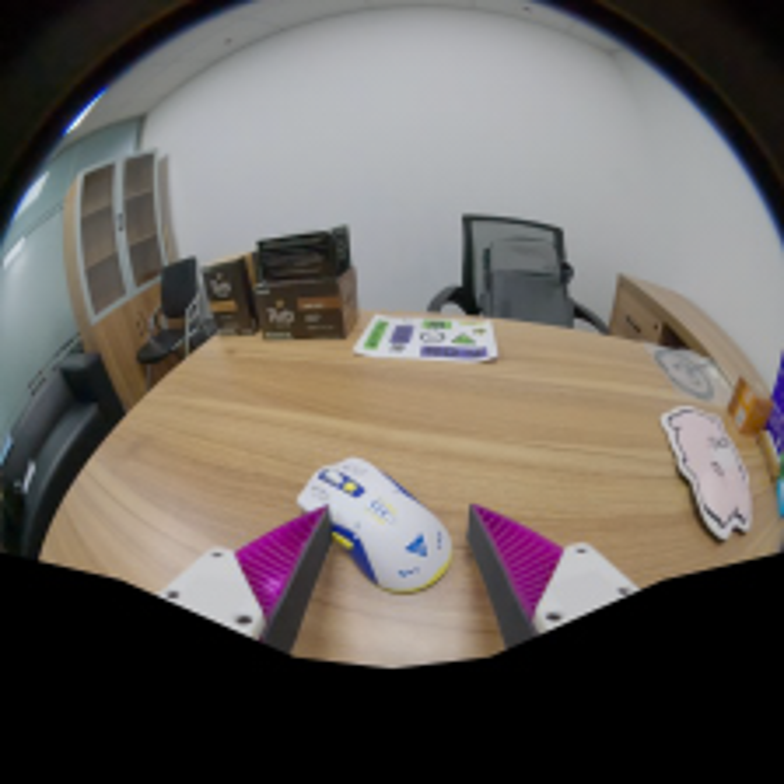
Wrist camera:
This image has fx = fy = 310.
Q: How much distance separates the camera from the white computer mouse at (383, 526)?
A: ~170 mm
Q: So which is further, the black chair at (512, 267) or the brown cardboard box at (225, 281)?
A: the black chair
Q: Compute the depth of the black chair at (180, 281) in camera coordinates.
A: ~1560 mm
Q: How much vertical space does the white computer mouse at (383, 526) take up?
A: ~46 mm
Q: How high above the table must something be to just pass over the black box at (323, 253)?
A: ~158 mm
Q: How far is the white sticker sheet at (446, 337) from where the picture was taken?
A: ~450 mm
